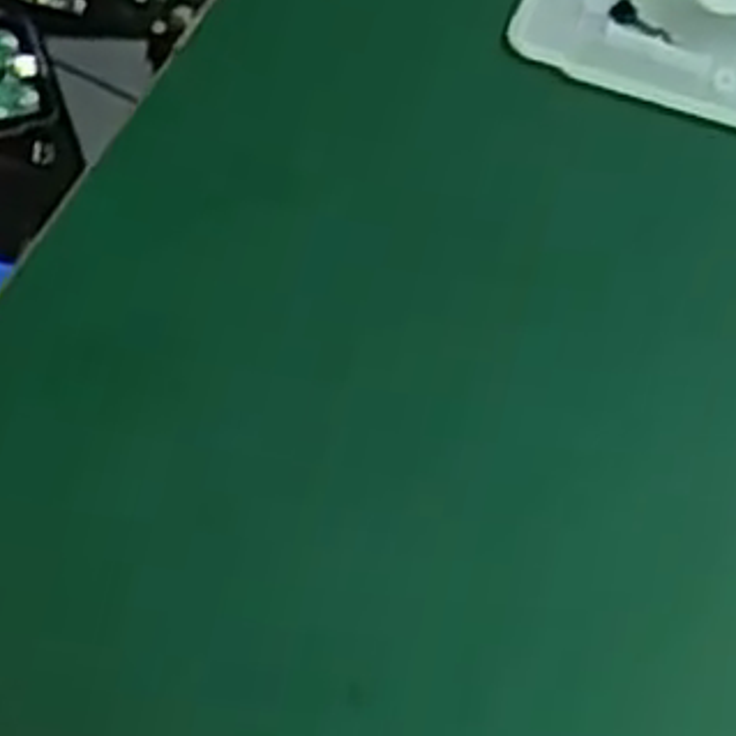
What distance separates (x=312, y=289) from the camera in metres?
0.346

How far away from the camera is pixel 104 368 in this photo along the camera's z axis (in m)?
0.348

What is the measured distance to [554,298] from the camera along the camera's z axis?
34.4 centimetres

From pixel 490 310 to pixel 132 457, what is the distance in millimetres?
88

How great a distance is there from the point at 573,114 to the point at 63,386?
0.129m

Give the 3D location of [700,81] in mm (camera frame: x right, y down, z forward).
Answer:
(74, -64, 343)

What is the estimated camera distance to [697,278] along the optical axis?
0.339m

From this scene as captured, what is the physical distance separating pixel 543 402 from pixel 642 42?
8.5 cm

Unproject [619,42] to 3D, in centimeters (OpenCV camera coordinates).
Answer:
(5.7, -7.4, 34.9)

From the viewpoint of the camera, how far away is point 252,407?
0.349m

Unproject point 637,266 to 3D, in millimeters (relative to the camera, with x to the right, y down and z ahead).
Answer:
(60, -22, 341)

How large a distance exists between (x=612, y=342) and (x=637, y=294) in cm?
1.2

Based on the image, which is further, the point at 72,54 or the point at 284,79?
the point at 72,54

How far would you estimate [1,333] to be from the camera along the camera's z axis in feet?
1.132

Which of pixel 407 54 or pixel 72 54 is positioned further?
pixel 72 54

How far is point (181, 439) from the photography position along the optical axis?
354 mm

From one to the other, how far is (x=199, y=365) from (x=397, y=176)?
0.061 m

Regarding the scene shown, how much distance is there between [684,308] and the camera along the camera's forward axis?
1.111 ft

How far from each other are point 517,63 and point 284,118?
0.054 m

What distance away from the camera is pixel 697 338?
338mm
